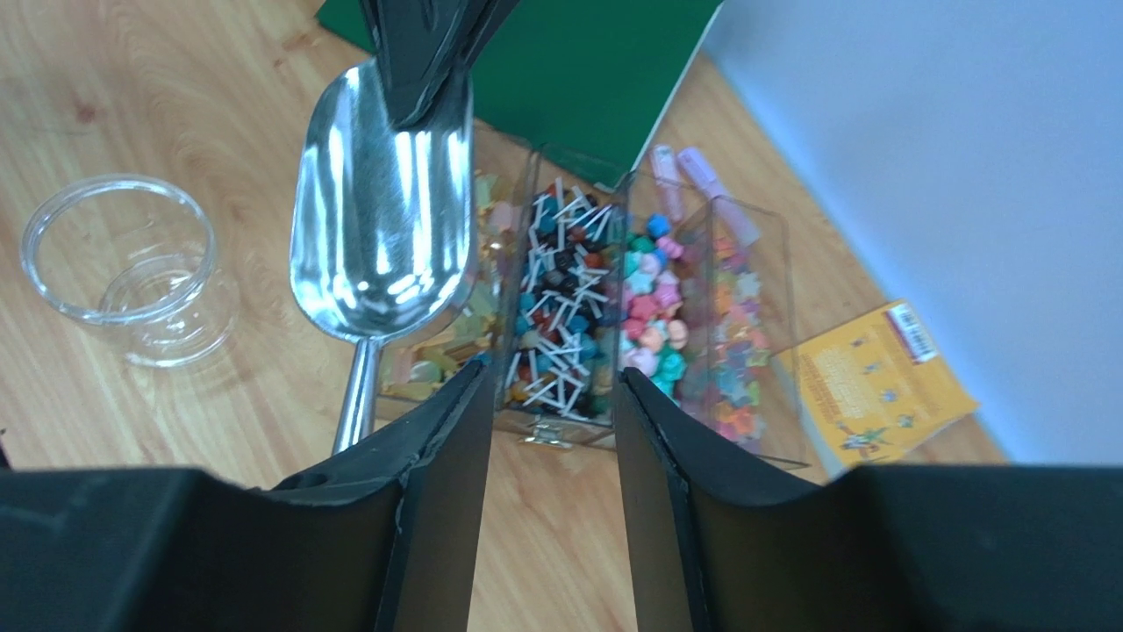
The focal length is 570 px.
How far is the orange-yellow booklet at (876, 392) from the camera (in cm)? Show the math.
Physical span ≈ 12.8 cm
Edges: (840, 326), (909, 450)
Span in the image = √((909 - 840)² + (450 - 326)²) = 142 px
Distance = focal length · physical span / span in the image = 570 · 12.8 / 142 = 51.4 cm
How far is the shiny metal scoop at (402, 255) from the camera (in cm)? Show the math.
Physical span ≈ 6.1 cm
Edges: (290, 255), (476, 255)
Span in the image = 476 - 290 = 186 px
Distance = focal length · physical span / span in the image = 570 · 6.1 / 186 = 18.7 cm
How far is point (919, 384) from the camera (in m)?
0.559
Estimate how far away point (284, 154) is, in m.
0.449
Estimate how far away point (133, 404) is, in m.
0.355
